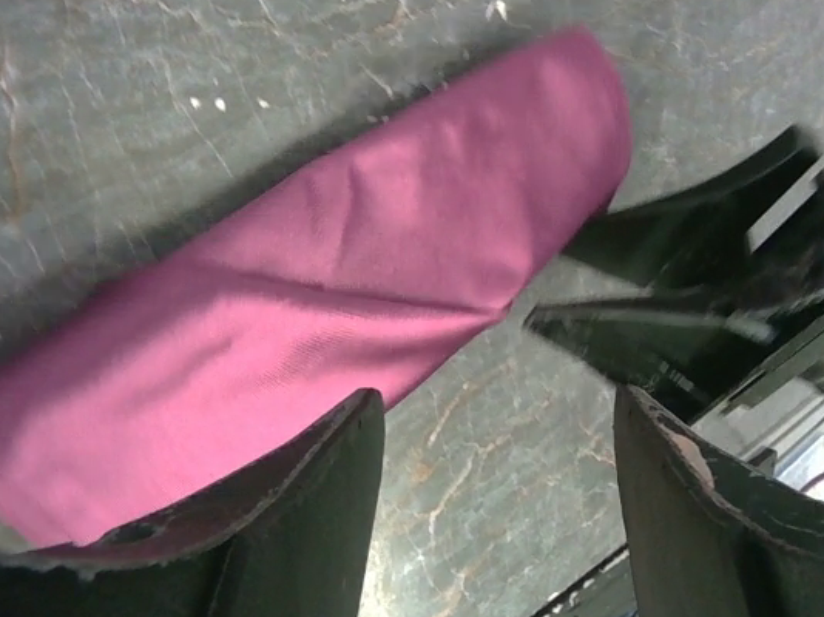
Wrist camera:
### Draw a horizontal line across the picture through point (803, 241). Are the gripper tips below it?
Yes.

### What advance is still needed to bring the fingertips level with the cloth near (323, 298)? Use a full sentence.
Along the gripper's pointing direction, the cloth near (323, 298) lies ahead of the fingertips by 6.5 centimeters.

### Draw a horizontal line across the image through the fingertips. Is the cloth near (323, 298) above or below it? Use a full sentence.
The cloth near (323, 298) appears above the fingertips in the image.

